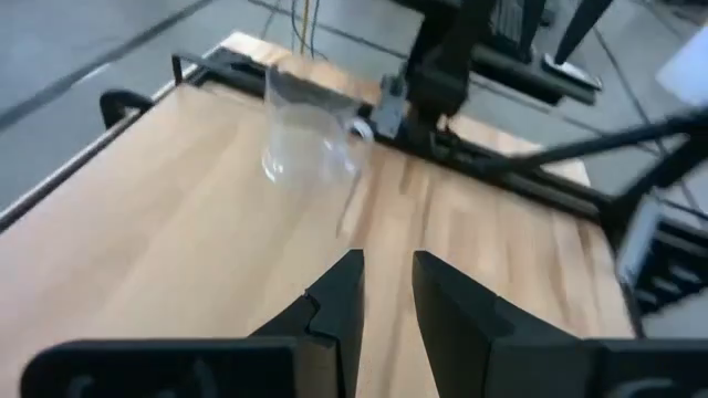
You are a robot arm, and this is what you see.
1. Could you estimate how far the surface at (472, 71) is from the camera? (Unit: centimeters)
Looks like 82.2 cm.
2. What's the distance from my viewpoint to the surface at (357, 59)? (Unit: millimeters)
It's about 2247 mm away.
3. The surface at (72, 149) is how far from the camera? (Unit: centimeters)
The depth is 144.5 cm.
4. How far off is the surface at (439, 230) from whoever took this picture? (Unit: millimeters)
It's 516 mm away.
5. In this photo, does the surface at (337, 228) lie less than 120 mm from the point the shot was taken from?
No
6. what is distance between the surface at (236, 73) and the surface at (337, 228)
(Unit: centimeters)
Looks like 43.5 cm.
